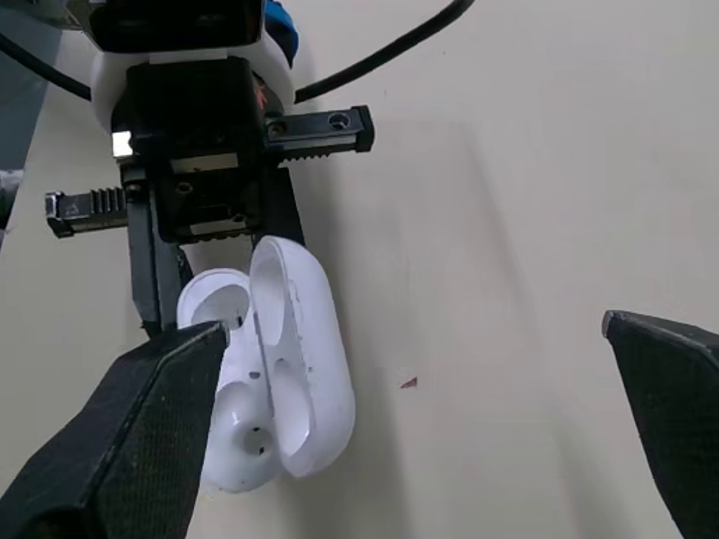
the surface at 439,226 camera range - 23.5 centimeters
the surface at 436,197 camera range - 24.2 centimeters
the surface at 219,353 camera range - 9.4 centimeters
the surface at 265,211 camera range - 16.2 centimeters
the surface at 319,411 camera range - 9.8 centimeters
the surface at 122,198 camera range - 16.1 centimeters
